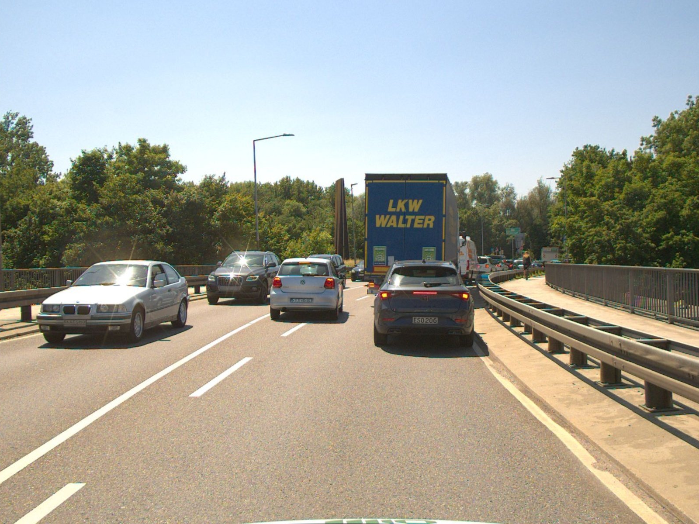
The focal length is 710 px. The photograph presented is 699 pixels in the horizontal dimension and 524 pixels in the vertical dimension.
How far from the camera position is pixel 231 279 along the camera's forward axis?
22.6m

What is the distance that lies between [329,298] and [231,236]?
28.7m

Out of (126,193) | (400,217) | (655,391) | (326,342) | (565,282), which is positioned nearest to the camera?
(655,391)

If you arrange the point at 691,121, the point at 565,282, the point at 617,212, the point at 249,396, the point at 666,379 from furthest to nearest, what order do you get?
the point at 691,121, the point at 617,212, the point at 565,282, the point at 249,396, the point at 666,379

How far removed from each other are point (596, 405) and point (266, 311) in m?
12.7

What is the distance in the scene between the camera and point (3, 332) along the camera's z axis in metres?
13.0

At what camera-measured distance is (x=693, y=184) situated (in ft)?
196

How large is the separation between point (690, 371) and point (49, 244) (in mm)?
48627

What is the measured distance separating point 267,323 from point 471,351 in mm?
5809

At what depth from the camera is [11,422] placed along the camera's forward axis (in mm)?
6334

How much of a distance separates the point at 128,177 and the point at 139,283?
2898 cm

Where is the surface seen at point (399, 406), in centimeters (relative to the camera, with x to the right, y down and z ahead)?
(52, 141, 725)

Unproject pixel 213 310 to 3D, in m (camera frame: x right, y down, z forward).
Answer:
(-3.75, 1.27, 19.48)

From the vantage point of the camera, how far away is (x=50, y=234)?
47.9 m

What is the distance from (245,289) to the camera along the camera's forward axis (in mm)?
22488

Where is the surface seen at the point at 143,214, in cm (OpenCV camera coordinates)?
(-1248, -272, 4246)

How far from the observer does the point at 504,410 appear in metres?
7.13

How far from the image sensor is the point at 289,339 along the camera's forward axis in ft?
42.2

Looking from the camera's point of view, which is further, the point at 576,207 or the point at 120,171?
the point at 576,207

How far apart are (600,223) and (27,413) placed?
5599cm

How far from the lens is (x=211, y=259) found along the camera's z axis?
4292 cm

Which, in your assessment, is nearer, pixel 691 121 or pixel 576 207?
pixel 576 207

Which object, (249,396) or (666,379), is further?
(249,396)
